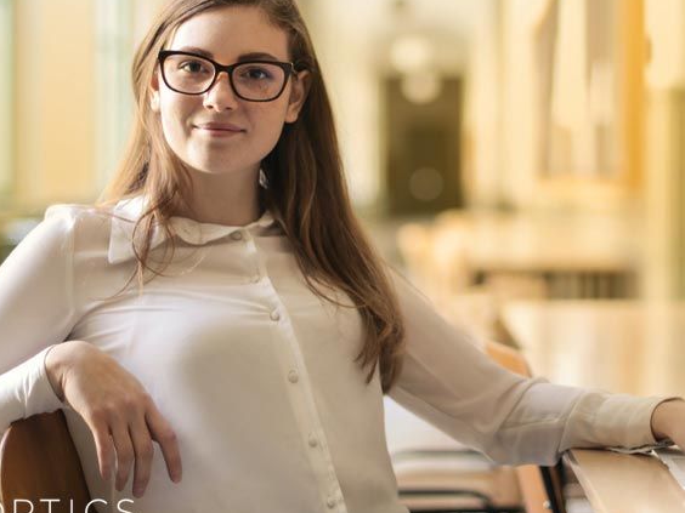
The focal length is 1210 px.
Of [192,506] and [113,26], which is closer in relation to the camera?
[192,506]

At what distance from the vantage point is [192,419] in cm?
144

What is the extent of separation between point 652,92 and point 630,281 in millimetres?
1612

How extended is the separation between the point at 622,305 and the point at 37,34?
4.17 m

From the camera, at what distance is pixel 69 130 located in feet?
24.1

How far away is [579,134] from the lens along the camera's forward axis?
668cm

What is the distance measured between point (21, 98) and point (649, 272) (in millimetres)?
3544

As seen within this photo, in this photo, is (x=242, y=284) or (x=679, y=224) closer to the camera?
(x=242, y=284)

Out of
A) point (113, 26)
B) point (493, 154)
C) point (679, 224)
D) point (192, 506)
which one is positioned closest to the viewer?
point (192, 506)

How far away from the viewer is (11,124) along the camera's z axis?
6680 millimetres

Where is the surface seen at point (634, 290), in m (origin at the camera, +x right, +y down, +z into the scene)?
(1.63, 0.19, 6.68)

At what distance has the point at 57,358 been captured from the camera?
1291 millimetres

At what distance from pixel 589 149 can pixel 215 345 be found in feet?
16.8

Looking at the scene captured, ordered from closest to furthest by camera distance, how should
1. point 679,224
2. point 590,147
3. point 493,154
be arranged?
point 679,224 → point 590,147 → point 493,154

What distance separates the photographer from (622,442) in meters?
1.50

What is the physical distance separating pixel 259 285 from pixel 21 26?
5531mm

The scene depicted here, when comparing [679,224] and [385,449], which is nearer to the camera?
[385,449]

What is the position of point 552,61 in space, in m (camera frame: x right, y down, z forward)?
(1.40, -1.30, 7.99)

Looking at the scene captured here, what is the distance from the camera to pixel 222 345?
57.6 inches

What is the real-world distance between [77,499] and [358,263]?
48 cm

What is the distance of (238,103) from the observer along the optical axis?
59.8 inches

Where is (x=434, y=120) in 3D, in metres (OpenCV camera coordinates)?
(2.61, -3.86, 34.25)

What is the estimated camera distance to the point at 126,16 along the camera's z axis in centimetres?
873
